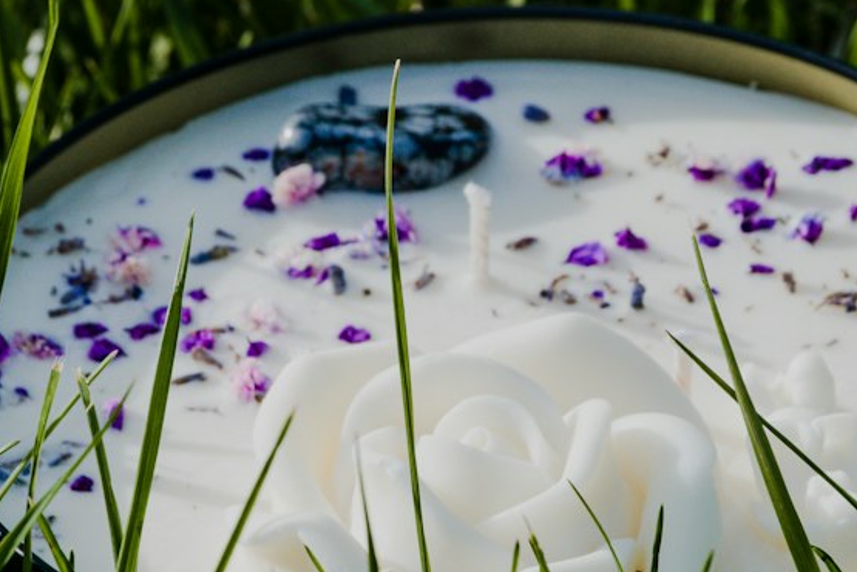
Say which is nearer to the lens: the black stone or the wax rose at [490, 487].

the wax rose

What is the real-world size of the black stone at its longest?

roughly 34 mm

